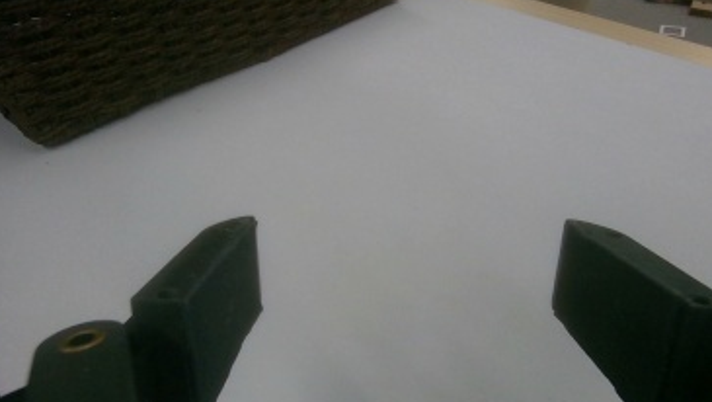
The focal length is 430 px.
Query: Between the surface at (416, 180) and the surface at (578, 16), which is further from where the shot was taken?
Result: The surface at (578, 16).
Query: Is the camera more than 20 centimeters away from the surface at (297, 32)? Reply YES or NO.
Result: YES.
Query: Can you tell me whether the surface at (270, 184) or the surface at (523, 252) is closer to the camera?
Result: The surface at (523, 252).
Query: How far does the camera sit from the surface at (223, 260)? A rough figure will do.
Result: About 8 centimeters.
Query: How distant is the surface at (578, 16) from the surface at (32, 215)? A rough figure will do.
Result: About 53 centimeters.
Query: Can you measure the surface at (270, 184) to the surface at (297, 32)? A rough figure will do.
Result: About 20 centimeters.
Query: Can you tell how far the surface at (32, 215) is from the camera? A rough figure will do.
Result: About 26 centimeters.
